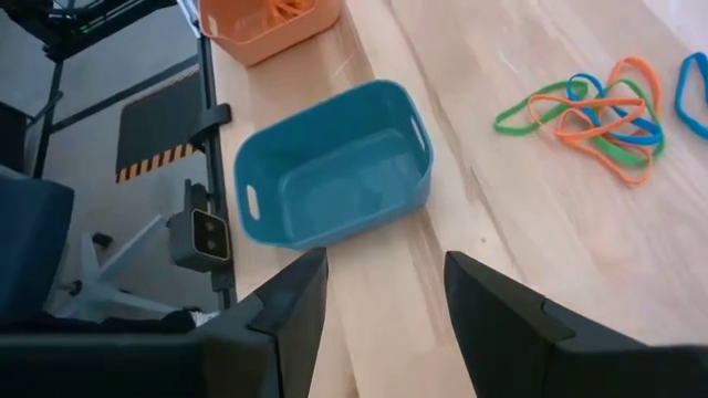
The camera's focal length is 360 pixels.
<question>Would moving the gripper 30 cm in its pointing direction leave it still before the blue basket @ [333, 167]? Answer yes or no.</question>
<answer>no</answer>
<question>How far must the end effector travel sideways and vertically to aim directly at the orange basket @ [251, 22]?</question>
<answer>left: 14 cm, then up: 11 cm</answer>
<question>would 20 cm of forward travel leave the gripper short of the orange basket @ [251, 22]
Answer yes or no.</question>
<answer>yes</answer>
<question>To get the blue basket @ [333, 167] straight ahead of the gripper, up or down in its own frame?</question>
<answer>down</answer>
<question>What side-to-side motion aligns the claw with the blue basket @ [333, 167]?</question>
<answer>left: 3 cm</answer>
